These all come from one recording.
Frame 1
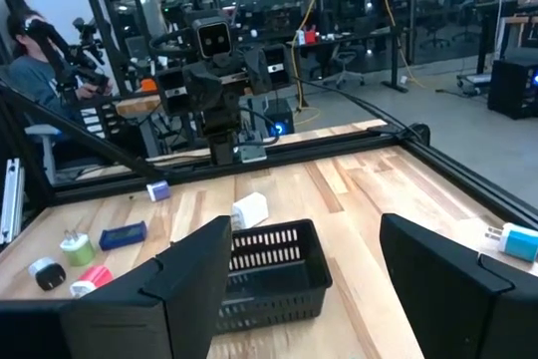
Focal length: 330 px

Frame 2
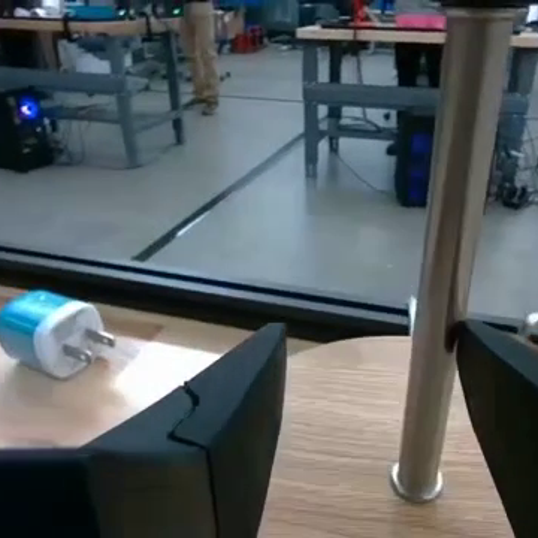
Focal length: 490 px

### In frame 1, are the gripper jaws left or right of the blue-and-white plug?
left

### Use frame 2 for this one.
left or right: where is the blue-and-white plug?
left

